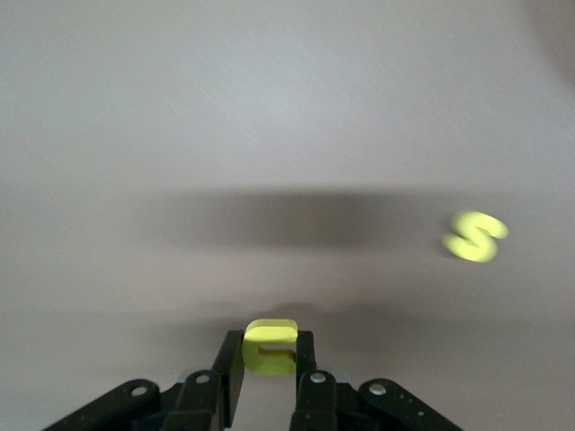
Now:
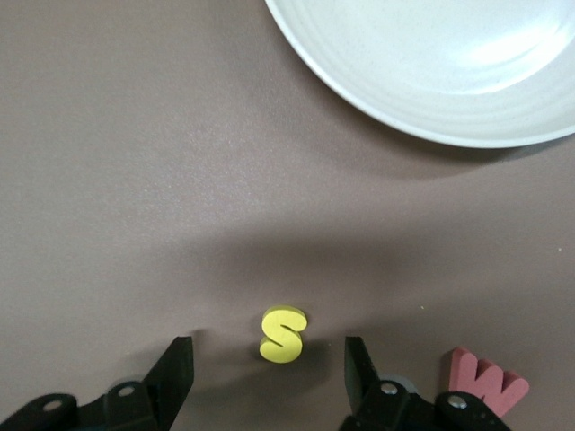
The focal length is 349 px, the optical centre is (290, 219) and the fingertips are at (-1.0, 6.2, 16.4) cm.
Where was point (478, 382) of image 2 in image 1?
out of view
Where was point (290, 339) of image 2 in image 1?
[487, 243]
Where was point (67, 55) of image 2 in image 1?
out of view
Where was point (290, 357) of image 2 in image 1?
[485, 258]
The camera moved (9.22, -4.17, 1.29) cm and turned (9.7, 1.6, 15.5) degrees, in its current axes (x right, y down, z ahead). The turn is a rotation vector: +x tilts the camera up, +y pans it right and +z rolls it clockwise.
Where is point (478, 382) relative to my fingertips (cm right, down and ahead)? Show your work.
Same point in image 1: out of view, so can't triangulate
Estimated depth: about 16.1 cm
Right of the camera: about 8.8 cm
Down from the camera: about 7.6 cm
From the fingertips = (right, down, depth) - fingertips = (8.8, 7.6, 16.1) - (-1.0, 6.2, 16.4) = (9.8, 1.4, -0.3) cm
Between the fingers? no
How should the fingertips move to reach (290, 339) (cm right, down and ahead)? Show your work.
Same point in image 1: (487, 243)
Lens distortion: small
With the camera's turn undone = (487, 243) rotated by (-9.7, -1.6, -15.5) degrees = (484, 249)
Shift in x = 484 - 290 = 194 px
Pixels from centre = 484 - 290 = 194 px
Depth = (focal length * move right - pixels from centre * move ahead) / shift = (349 * 9.22 - 194 * 1.29) / 194 = (3217.78 - 250.26) / 194 = 2967.52 / 194 = 15.3 cm
Right of the camera = (x - centre x) * depth / focal length = (290 - 290) * 15.3 / 349 = 0.0 cm
Down from the camera = (y - centre y) * depth / focal length = (339 - 219) * 15.3 / 349 = 5.3 cm
From the fingertips = (right, down, depth) - fingertips = (0.0, 5.3, 15.3) - (-1.0, 6.2, 16.4) = (1.0, -0.9, -1.1) cm
Between the fingers? yes
